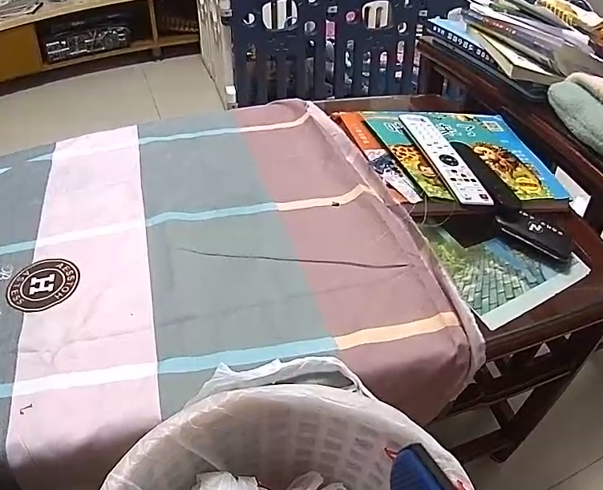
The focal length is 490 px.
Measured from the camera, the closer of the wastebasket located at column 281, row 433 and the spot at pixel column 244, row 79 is the wastebasket located at column 281, row 433.
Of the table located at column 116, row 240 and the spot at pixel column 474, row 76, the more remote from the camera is the spot at pixel column 474, row 76.
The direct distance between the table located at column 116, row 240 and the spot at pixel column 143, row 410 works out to 23.0 cm.
